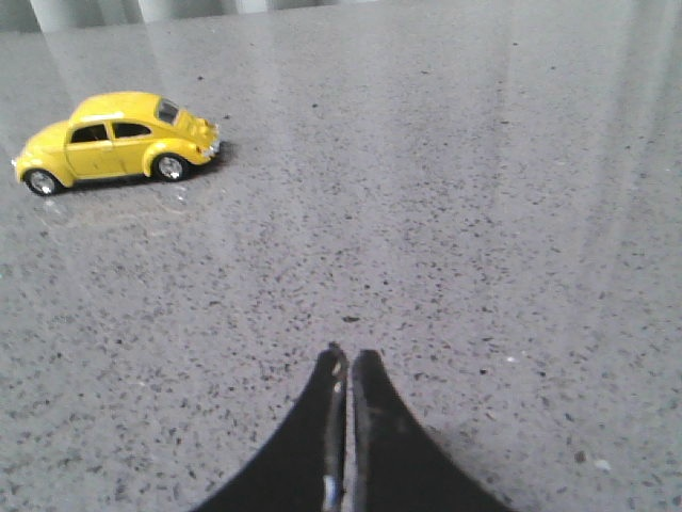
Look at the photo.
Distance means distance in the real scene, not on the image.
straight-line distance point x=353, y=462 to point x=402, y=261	12.7 centimeters
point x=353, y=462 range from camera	9.2 centimeters
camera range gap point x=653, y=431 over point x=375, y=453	7.1 centimeters
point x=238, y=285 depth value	21.2 centimeters
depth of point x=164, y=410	16.6 centimeters
